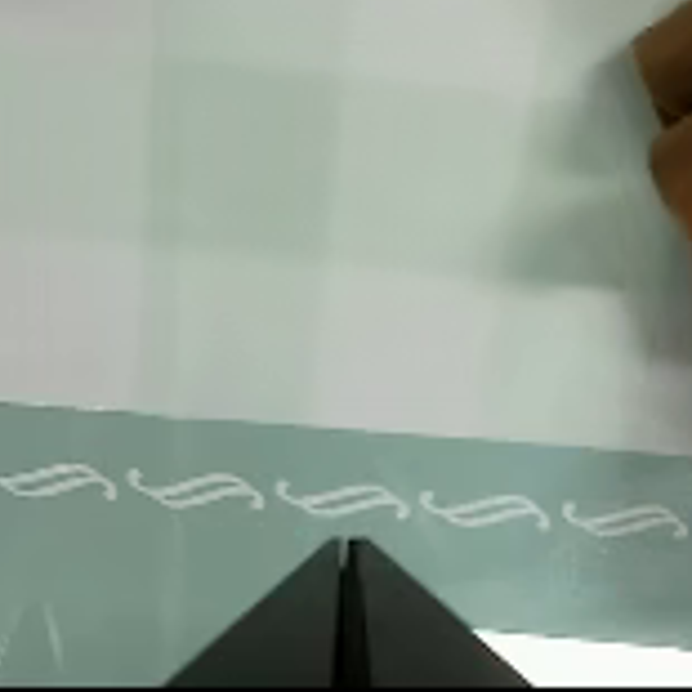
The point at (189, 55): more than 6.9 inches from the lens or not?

yep

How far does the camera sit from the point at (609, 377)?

10.3 inches

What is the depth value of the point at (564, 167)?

9.4 inches

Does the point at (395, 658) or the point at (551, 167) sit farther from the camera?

the point at (551, 167)

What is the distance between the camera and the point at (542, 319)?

10.0 inches

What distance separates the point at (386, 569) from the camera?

7.0 inches

